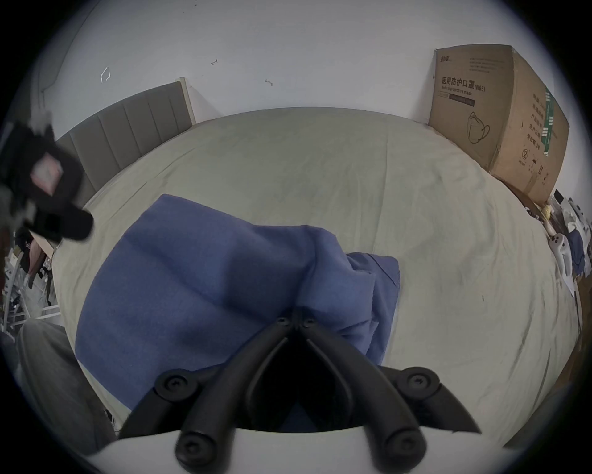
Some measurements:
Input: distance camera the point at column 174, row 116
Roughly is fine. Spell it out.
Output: Seventy-four centimetres
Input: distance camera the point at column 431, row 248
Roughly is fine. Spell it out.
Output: Fourteen centimetres
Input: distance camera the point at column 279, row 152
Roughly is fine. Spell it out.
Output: Thirty centimetres
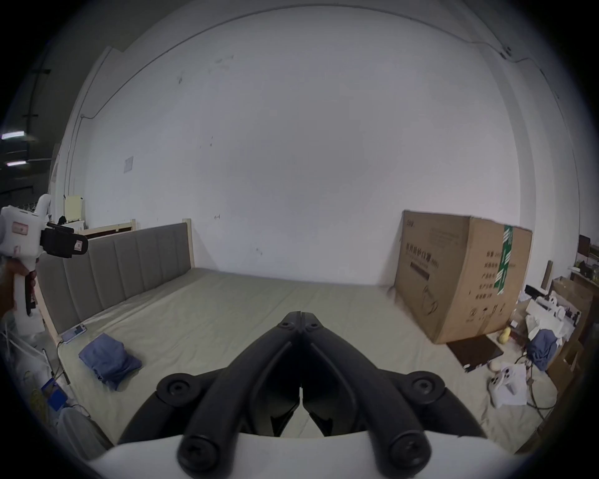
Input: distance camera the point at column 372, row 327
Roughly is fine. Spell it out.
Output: Sixty-four centimetres
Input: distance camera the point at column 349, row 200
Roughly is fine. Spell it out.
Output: One hundred three centimetres
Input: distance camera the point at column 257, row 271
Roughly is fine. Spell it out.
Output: One hundred twenty centimetres
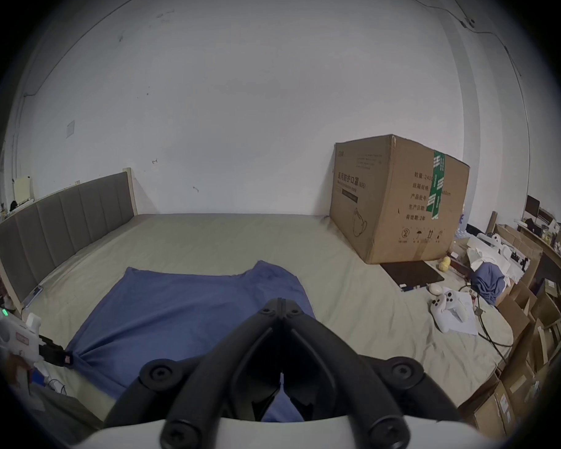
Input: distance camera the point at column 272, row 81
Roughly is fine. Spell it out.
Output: Eighty-six centimetres
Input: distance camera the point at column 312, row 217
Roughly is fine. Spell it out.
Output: One hundred thirteen centimetres
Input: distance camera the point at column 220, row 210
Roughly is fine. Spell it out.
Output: One hundred fifteen centimetres
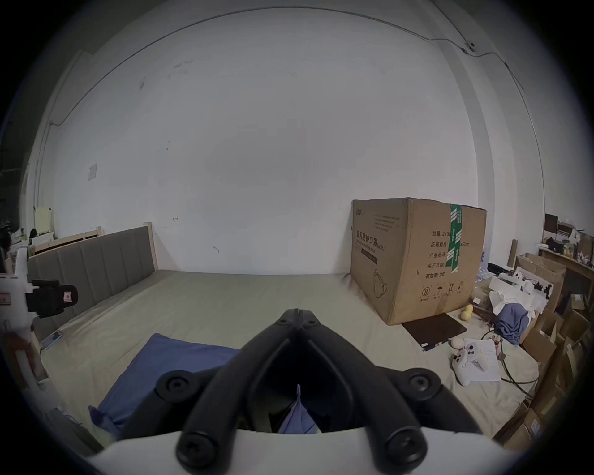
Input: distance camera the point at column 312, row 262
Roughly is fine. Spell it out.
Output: One hundred seventeen centimetres
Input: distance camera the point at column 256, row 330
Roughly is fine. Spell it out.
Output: Fifty-eight centimetres
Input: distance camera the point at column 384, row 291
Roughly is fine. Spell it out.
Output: Sixty-six centimetres
